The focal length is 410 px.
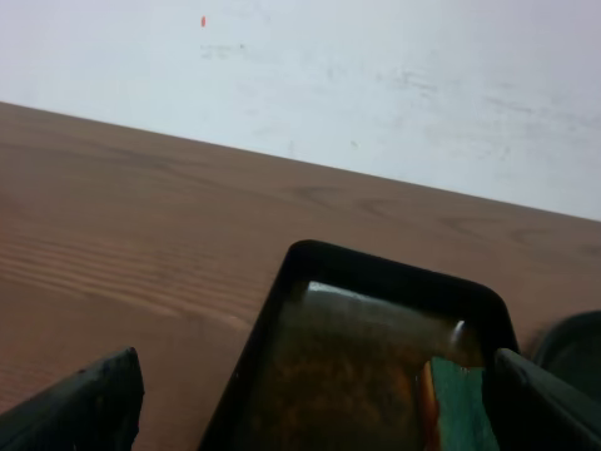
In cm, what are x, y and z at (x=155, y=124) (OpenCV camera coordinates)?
(-21.5, -15.1, 61.4)

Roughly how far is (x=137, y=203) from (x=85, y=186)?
0.07 metres

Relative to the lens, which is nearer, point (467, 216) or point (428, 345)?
point (428, 345)

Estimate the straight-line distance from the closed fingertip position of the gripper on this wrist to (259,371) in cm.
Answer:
20.1

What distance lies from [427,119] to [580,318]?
0.32m

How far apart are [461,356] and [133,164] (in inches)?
17.10

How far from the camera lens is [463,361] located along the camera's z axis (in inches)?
12.56

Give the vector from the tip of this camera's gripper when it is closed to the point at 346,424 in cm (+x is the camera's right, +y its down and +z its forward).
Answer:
(2.7, 9.4, 16.4)

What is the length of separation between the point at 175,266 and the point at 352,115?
333 mm

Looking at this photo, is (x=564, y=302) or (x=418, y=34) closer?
(x=564, y=302)

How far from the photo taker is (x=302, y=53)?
0.53 meters

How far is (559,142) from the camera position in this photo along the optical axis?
0.55 meters

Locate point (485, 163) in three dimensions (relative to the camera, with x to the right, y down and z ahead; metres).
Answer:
(0.270, -0.090, 0.583)

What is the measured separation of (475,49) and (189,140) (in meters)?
0.41

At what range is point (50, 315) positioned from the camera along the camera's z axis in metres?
0.30

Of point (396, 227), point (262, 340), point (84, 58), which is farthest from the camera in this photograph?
point (84, 58)

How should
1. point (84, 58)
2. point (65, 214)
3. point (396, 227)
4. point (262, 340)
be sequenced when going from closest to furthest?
point (262, 340) < point (65, 214) < point (396, 227) < point (84, 58)

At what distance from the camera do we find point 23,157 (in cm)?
49.3

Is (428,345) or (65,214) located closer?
(428,345)

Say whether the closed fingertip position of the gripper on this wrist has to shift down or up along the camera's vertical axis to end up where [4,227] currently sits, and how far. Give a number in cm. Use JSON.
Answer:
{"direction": "up", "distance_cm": 3.2}

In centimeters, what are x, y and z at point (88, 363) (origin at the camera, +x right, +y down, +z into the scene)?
(-14.0, 9.1, 27.1)

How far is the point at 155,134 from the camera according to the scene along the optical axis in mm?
615

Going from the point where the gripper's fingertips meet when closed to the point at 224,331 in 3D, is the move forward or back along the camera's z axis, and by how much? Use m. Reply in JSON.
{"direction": "forward", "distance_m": 0.217}

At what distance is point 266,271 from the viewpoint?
383 millimetres

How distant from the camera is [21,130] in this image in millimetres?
552

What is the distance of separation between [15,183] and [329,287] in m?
0.35

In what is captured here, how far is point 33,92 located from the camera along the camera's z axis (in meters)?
0.61
